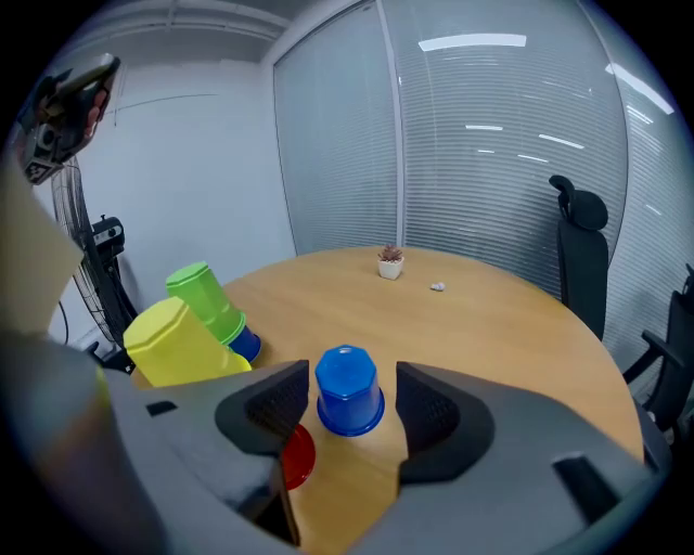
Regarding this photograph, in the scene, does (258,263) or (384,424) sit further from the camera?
(258,263)

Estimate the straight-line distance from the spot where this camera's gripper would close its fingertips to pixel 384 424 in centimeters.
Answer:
10.6

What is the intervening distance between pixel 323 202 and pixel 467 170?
918 mm

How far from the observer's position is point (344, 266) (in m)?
0.50

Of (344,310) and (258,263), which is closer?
(344,310)

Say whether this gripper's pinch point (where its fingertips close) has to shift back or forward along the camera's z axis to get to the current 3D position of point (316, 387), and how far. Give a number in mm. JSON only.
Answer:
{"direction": "forward", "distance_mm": 70}

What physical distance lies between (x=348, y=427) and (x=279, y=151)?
176.5 centimetres

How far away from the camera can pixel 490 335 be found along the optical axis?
0.685ft

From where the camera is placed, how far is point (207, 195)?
103.1cm

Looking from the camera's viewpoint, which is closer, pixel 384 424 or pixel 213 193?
pixel 384 424

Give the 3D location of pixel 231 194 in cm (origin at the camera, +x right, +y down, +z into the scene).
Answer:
(-101.4, -74.8, 114.2)

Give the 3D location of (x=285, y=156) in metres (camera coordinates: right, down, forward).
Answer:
(-0.536, -1.057, 1.144)

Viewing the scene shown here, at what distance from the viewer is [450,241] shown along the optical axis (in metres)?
0.73

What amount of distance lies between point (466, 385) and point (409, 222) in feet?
2.94

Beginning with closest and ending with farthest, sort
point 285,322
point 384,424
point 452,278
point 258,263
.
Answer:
point 384,424 → point 285,322 → point 452,278 → point 258,263

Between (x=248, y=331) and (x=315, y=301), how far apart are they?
149mm

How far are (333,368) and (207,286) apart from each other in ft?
0.45

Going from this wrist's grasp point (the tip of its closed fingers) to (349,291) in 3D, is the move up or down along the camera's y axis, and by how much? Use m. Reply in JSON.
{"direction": "up", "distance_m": 0.030}

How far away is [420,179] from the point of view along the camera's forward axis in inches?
27.02

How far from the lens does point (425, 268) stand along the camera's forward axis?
0.45m

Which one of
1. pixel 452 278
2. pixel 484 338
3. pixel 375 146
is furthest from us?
pixel 375 146

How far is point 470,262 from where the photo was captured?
46.3cm

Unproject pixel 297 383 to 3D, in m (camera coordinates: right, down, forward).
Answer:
(-0.029, 0.057, 0.081)

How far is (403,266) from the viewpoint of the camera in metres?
0.47

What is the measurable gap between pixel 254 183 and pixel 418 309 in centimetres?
161.4

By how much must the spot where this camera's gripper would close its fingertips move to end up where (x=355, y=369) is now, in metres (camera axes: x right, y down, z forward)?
(0.012, 0.016, 0.013)

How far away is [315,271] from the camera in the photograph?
482 mm
